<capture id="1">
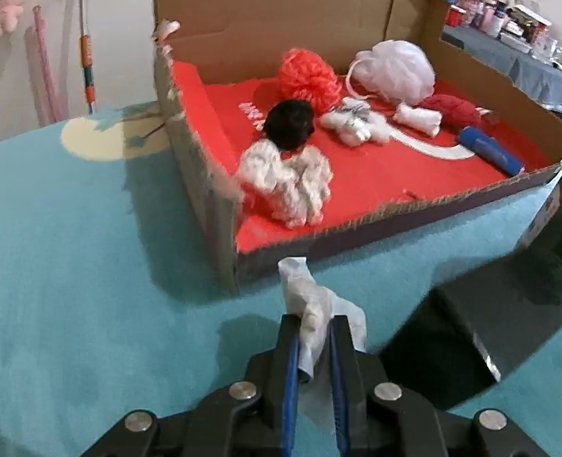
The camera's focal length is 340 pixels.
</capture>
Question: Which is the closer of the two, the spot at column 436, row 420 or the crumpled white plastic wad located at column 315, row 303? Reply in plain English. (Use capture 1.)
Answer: Between the spot at column 436, row 420 and the crumpled white plastic wad located at column 315, row 303, the lens is nearest to the spot at column 436, row 420.

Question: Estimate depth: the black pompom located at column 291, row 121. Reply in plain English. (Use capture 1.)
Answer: From the lens, the black pompom located at column 291, row 121 is about 25.0 cm away.

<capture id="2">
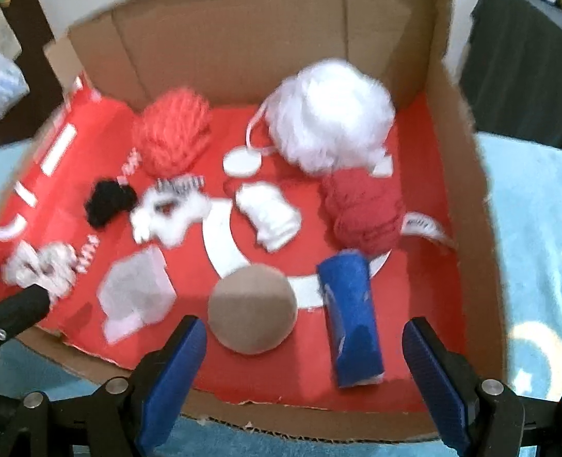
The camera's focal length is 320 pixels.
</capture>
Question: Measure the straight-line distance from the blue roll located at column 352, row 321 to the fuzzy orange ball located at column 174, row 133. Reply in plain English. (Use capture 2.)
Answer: The vector from the blue roll located at column 352, row 321 to the fuzzy orange ball located at column 174, row 133 has a length of 18.6 cm.

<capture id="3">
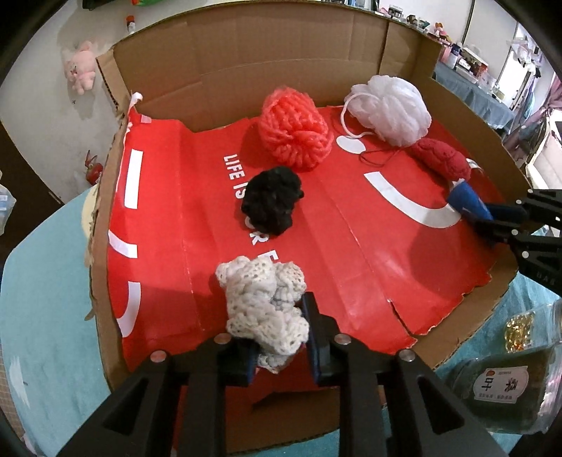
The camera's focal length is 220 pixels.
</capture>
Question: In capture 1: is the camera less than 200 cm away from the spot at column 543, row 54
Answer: Yes.

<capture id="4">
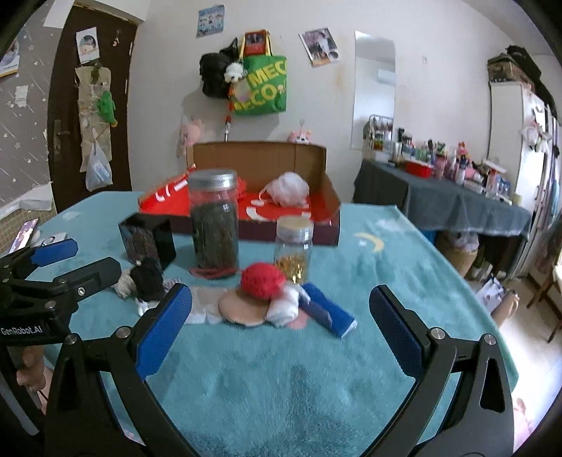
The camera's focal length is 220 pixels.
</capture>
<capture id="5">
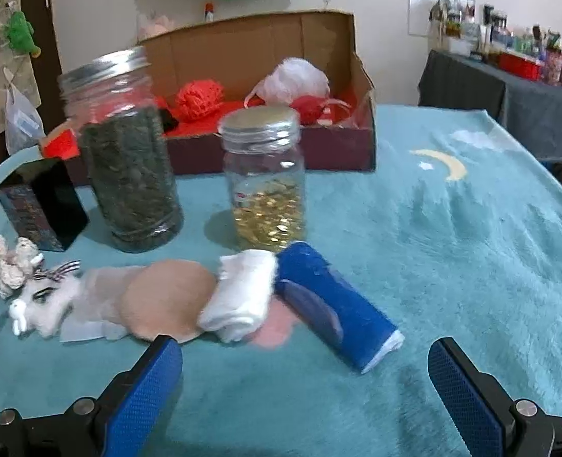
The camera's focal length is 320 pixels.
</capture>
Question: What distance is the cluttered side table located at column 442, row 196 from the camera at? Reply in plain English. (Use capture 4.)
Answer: Seen from the camera, the cluttered side table located at column 442, row 196 lies at a depth of 71.7 cm.

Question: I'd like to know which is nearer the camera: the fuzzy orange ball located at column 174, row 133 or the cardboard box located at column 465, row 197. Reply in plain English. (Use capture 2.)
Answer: In the depth comparison of the fuzzy orange ball located at column 174, row 133 and the cardboard box located at column 465, row 197, the closer one is the cardboard box.

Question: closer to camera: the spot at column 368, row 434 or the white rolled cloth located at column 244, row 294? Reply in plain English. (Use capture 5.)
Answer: Of the spot at column 368, row 434 and the white rolled cloth located at column 244, row 294, the shallower in depth is the spot at column 368, row 434.

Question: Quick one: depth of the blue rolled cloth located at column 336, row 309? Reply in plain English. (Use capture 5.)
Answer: Seen from the camera, the blue rolled cloth located at column 336, row 309 lies at a depth of 13.1 cm.

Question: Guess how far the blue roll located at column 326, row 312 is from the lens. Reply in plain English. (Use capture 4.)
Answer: The blue roll located at column 326, row 312 has a depth from the camera of 19.5 cm.

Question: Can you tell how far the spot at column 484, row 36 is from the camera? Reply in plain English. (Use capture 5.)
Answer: The distance between the lens and the spot at column 484, row 36 is 82.6 cm.

